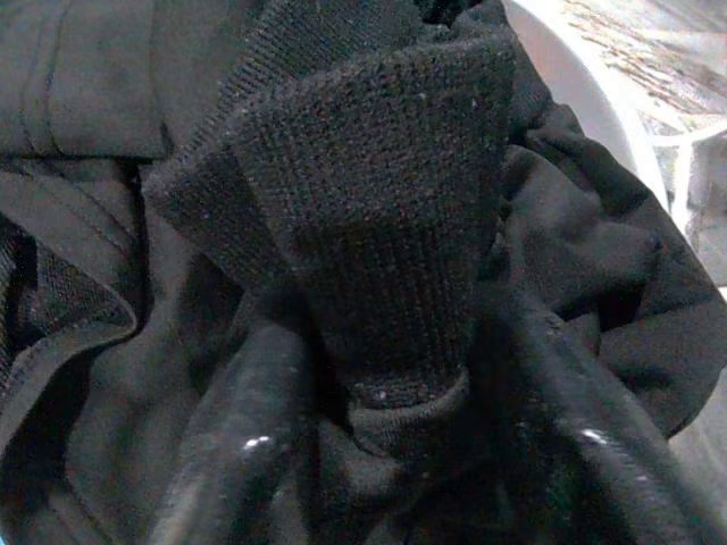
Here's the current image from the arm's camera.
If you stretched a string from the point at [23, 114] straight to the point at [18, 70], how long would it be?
approx 1.3 centimeters
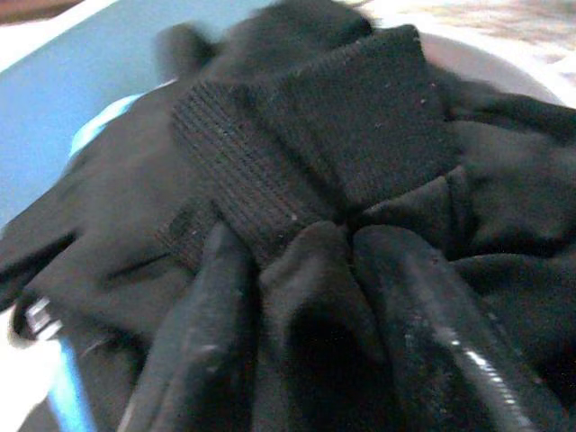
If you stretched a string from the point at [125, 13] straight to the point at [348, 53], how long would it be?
approx 23.3 centimeters
